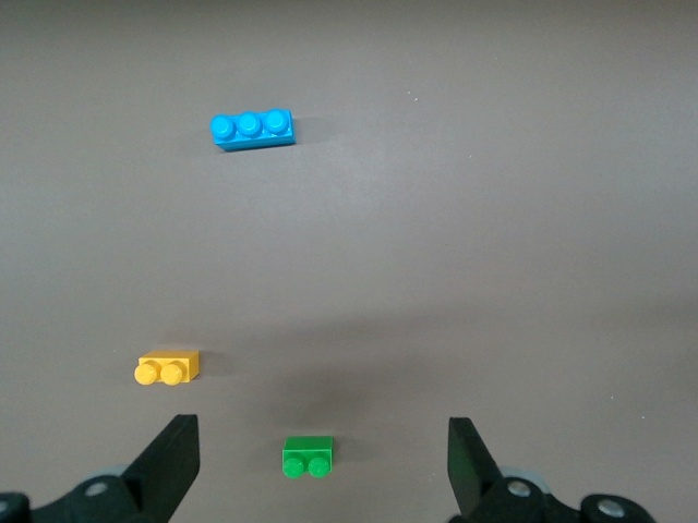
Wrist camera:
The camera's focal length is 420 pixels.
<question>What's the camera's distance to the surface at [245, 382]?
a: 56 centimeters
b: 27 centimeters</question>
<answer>a</answer>
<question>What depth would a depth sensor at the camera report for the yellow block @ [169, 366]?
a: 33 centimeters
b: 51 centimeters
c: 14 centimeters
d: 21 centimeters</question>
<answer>b</answer>
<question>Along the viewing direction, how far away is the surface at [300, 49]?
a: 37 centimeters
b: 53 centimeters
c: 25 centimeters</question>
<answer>b</answer>
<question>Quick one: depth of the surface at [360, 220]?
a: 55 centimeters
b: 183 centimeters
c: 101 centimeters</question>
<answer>a</answer>
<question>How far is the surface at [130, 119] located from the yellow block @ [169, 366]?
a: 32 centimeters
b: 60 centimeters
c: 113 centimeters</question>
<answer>a</answer>
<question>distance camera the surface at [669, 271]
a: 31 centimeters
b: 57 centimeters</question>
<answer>b</answer>
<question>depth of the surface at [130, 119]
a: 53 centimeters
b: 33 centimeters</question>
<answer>a</answer>
